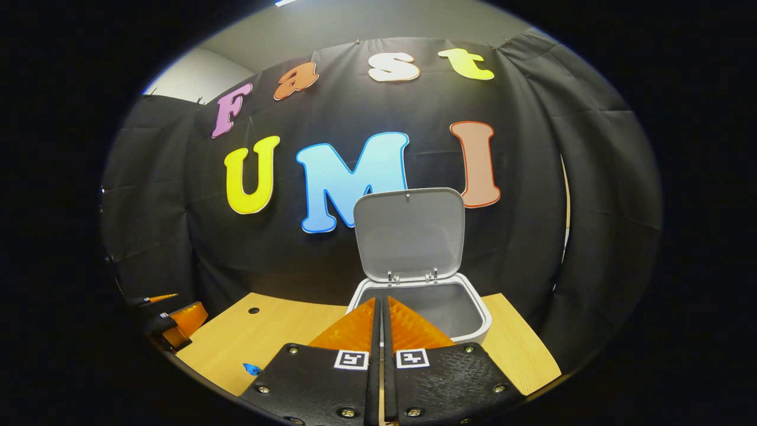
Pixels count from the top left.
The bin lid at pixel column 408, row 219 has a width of 7.4 in.
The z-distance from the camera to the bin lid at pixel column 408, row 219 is 12.2 in.
